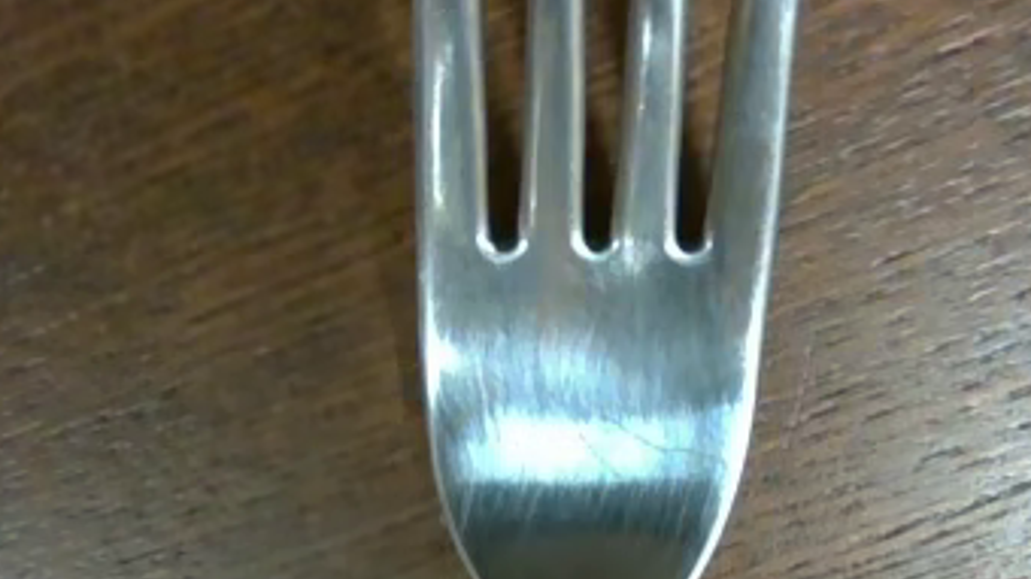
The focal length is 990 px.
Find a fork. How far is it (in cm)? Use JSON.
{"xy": [589, 331], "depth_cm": 7.2}
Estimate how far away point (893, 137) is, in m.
0.070
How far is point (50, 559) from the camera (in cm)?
8.5
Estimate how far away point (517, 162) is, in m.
0.071
